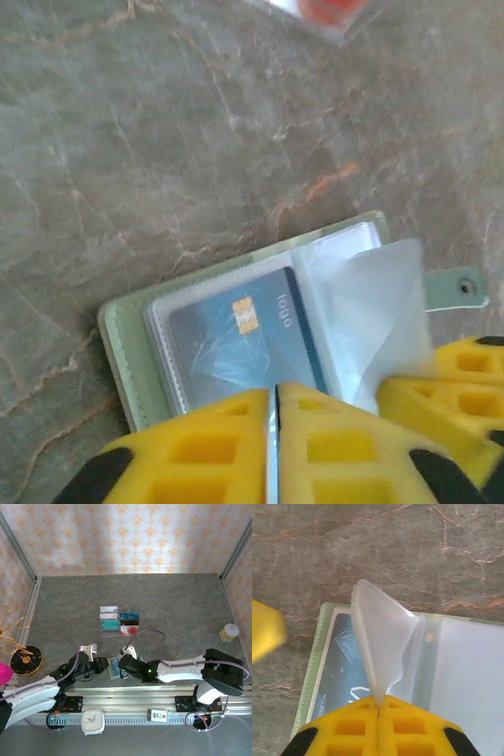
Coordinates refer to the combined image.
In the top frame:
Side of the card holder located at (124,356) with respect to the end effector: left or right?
left
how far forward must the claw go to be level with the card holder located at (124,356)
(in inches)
0.8 in
